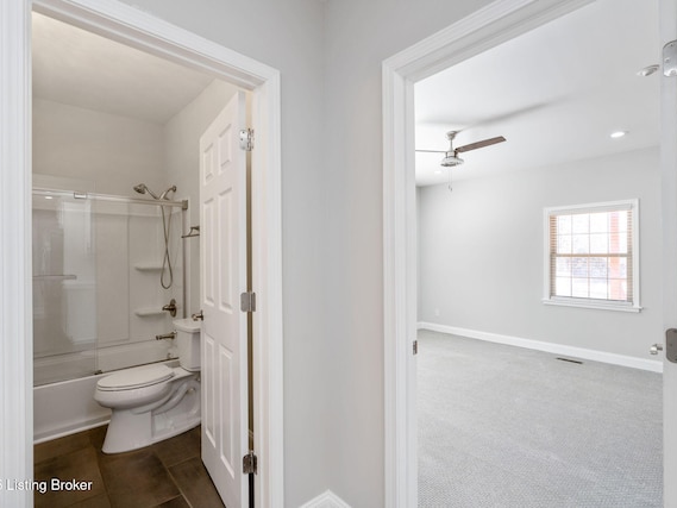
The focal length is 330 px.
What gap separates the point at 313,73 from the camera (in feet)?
5.60

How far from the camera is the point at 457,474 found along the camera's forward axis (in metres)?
2.07

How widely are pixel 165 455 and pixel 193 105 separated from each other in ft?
9.40

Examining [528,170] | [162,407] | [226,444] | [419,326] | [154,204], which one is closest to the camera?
[226,444]

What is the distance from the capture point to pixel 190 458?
7.20ft

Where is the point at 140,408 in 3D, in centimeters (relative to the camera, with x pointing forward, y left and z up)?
(231, 140, -110)

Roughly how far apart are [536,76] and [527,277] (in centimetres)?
349

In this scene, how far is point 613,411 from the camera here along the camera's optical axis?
9.75 feet

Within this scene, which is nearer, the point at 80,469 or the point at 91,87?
the point at 80,469

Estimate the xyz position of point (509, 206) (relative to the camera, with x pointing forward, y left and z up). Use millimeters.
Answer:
(5233, -2757, 766)

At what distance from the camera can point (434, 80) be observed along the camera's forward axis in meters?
2.46

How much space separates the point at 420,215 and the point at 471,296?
182 cm

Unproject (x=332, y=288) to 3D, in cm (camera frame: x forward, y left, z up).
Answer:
(172, 3, -18)

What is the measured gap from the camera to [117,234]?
10.5ft

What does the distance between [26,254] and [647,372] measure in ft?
18.7

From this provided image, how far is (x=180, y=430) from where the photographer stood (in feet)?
8.35

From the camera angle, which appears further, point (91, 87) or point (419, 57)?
point (91, 87)

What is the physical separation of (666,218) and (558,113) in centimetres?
280

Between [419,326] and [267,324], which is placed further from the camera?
[419,326]

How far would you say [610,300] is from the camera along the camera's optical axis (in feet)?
14.3

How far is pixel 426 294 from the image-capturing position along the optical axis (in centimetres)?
641

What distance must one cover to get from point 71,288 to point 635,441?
15.6 feet

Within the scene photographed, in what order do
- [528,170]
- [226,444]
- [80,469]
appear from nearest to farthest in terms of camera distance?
[226,444] → [80,469] → [528,170]
